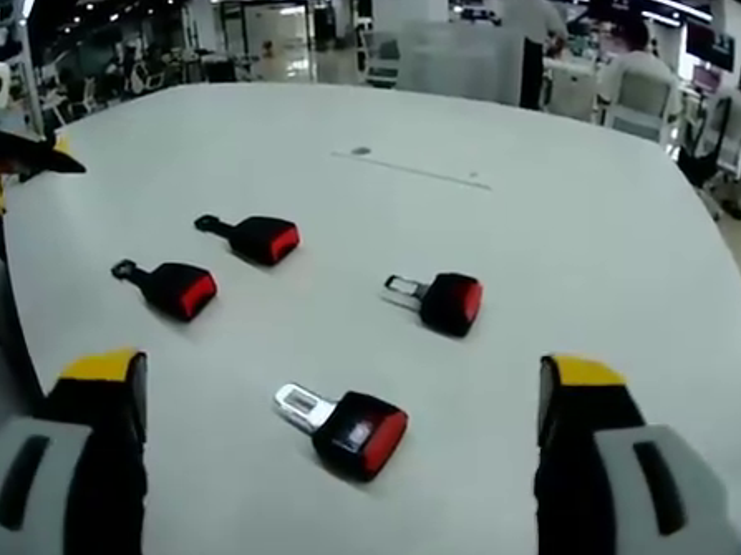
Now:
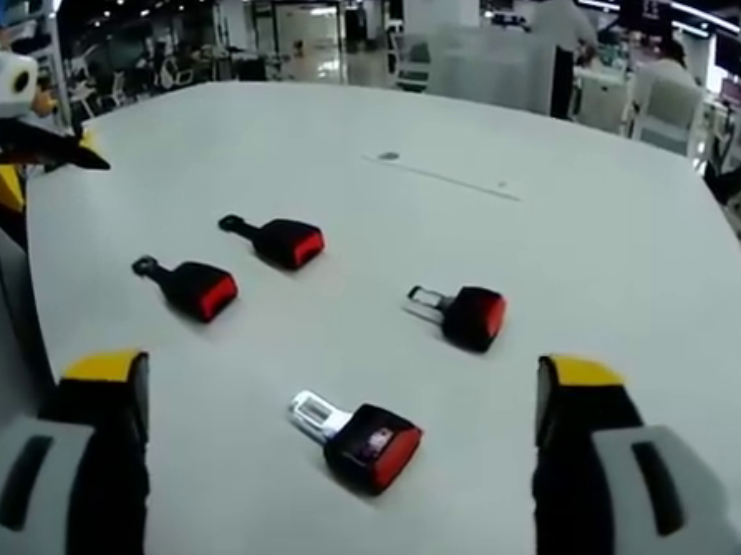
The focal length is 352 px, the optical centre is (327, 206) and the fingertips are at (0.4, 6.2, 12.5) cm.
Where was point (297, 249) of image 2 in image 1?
[273, 245]
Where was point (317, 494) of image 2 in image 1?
[307, 484]
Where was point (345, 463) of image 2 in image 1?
[335, 450]
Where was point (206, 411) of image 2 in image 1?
[193, 409]
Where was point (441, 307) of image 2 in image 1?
[418, 294]
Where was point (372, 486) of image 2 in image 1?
[362, 472]
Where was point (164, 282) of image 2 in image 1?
[144, 284]
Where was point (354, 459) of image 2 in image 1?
[344, 446]
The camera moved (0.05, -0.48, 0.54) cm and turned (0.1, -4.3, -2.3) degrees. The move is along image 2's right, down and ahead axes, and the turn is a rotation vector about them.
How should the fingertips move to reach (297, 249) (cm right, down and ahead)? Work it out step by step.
Match in image 1: (273, 245)
Lens distortion: small
With the camera's turn undone = (273, 245) rotated by (-0.1, 4.3, 2.3) degrees = (298, 244)
Disparity in y = 244 − 249 = -5 px, too small to triangulate
Depth ≈ 35.0 cm
Right of the camera = (x − centre x) × depth ÷ focal length = (297 − 327) × 35.0 ÷ 352 = -3.0 cm
Down from the camera = (y − centre y) × depth ÷ focal length = (249 − 206) × 35.0 ÷ 352 = 4.3 cm
Offset = (right, down, depth) − fingertips = (-3.0, 4.3, 35.0) − (0.4, 6.2, 12.5) = (-3.4, -1.9, 22.5) cm
Between the fingers? no
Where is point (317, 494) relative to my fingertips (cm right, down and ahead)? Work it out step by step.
Match in image 1: (307, 484)
Lens distortion: too large to triangulate
Depth ≈ 16.3 cm
Right of the camera ≈ -0.6 cm
Down from the camera ≈ 17.8 cm
Offset = (right, down, depth) − fingertips = (-0.6, 17.8, 16.3) − (0.4, 6.2, 12.5) = (-1.0, 11.6, 3.8) cm
Between the fingers? no
